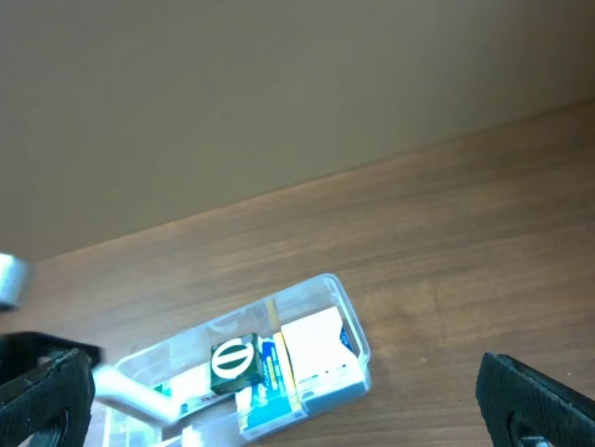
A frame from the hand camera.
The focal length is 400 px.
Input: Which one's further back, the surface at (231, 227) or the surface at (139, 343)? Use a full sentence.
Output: Of the surface at (231, 227) and the surface at (139, 343), the one with the larger depth is the surface at (231, 227).
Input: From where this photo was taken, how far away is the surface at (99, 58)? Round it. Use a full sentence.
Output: The z-distance from the camera to the surface at (99, 58) is 60 cm.
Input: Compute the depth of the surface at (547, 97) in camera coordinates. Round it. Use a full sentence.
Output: Seen from the camera, the surface at (547, 97) lies at a depth of 70 cm.
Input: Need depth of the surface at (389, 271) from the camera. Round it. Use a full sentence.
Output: The surface at (389, 271) has a depth from the camera of 60 cm.
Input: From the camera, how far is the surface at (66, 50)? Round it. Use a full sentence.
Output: The surface at (66, 50) has a depth from the camera of 59 cm.
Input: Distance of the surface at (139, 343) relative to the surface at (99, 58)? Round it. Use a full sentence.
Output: Measured in 3D, the distance from the surface at (99, 58) to the surface at (139, 343) is 45 cm.
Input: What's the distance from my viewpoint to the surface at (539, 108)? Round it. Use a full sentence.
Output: The surface at (539, 108) appears at a camera distance of 71 cm.
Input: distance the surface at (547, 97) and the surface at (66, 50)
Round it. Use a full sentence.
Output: The distance of the surface at (547, 97) from the surface at (66, 50) is about 79 cm.
